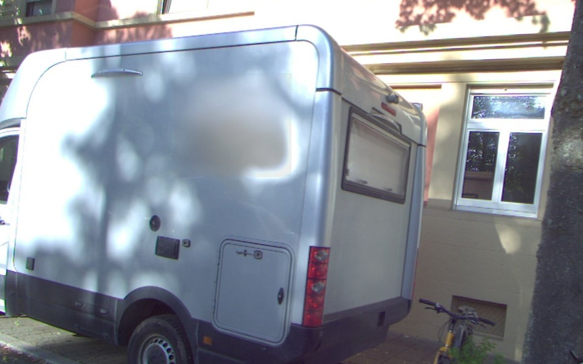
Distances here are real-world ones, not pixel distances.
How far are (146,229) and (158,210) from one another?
0.65 feet

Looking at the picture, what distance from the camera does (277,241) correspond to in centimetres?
326

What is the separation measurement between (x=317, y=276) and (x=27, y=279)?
3.10m

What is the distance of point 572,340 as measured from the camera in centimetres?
327

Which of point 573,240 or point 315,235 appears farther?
point 573,240

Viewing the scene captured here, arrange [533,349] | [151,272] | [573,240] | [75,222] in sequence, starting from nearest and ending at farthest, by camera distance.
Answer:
[573,240] → [151,272] → [75,222] → [533,349]

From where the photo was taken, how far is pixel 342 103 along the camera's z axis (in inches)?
127

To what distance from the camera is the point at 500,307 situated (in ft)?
20.6

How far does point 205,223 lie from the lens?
363 centimetres

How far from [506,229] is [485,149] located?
5.57 m

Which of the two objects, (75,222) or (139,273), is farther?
(75,222)

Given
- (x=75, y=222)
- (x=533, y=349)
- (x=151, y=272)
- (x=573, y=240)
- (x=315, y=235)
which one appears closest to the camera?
(x=315, y=235)

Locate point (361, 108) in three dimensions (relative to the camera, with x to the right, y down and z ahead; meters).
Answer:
(0.52, -0.51, 3.60)

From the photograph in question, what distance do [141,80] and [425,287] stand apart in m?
4.58

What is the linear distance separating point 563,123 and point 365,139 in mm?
1472

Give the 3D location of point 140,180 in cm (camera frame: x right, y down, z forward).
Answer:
(-121, 0, 405)

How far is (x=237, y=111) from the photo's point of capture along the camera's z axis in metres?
3.67

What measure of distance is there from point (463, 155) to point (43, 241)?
5.33m

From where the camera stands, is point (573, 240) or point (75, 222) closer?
point (573, 240)

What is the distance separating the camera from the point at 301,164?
10.6ft

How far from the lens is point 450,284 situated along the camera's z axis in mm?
6512

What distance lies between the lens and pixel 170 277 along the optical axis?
148 inches

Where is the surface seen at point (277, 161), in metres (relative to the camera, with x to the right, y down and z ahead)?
(-0.09, -0.13, 3.26)
